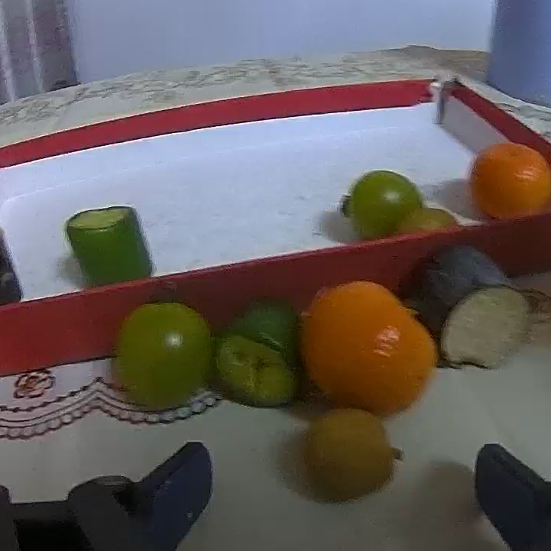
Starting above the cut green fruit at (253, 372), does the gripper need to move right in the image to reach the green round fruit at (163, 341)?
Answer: no
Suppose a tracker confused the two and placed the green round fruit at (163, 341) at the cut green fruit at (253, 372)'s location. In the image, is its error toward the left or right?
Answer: right
